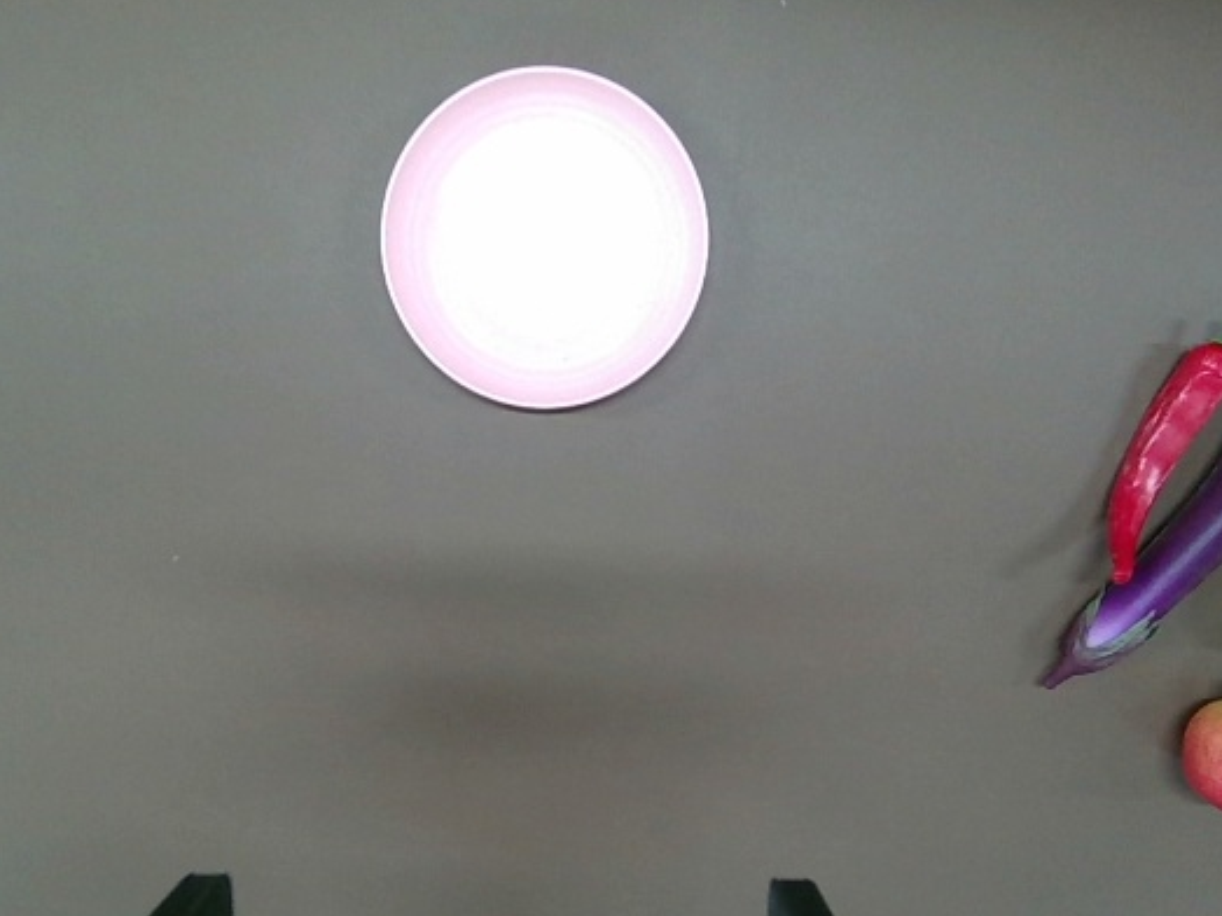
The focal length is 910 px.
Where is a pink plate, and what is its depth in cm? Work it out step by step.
Pixel: (547, 239)
Edges: (468, 86), (621, 391)
Span in the image = √((621 − 468)² + (391 − 86)²) = 341 px
True span ≈ 20.0 cm
Distance = focal length × true span / span in the image = 910 × 20.0 / 341 = 53.4 cm
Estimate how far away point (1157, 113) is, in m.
0.544
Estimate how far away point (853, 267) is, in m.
0.565
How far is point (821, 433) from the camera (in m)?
0.586
